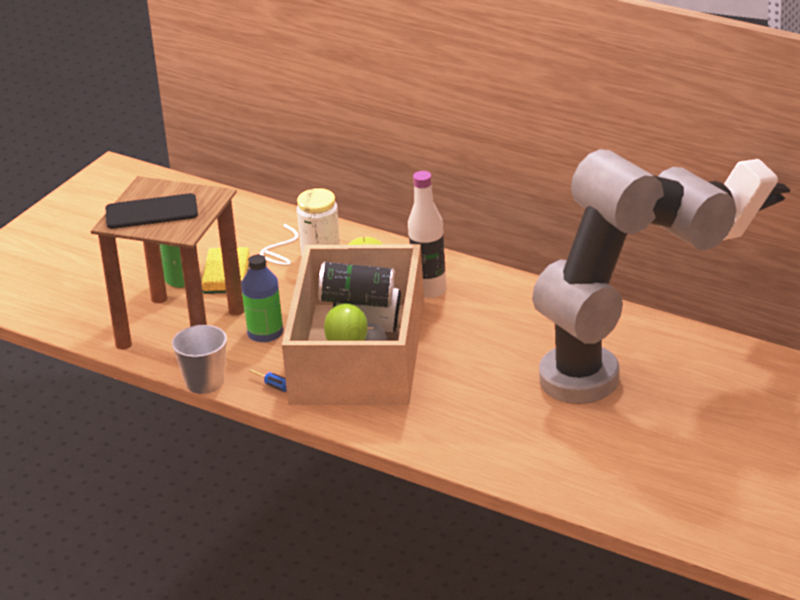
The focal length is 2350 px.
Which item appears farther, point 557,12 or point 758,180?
point 557,12

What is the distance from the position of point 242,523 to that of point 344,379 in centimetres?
91.1

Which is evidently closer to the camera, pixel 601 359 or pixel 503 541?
pixel 601 359

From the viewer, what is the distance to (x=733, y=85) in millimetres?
3935

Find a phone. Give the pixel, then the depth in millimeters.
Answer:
(151, 211), 3920 millimeters

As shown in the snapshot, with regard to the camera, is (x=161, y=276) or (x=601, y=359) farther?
(x=161, y=276)

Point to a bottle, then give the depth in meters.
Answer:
[428, 236], 4.030 meters

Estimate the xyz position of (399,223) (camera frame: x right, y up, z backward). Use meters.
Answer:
(-0.001, 0.147, -4.532)

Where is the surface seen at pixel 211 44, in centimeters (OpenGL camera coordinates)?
(-36.6, 49.6, -456.7)

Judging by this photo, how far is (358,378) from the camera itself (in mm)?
3821

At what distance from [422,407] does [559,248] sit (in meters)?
0.625

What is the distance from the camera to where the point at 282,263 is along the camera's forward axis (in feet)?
13.833

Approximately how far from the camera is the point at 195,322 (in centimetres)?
393.5

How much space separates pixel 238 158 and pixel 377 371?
100.6 centimetres

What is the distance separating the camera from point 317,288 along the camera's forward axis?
4.080 metres

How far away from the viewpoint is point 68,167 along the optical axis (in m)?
5.869

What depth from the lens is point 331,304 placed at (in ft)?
13.438

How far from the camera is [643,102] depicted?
4058mm

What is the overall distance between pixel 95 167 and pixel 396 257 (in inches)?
31.72
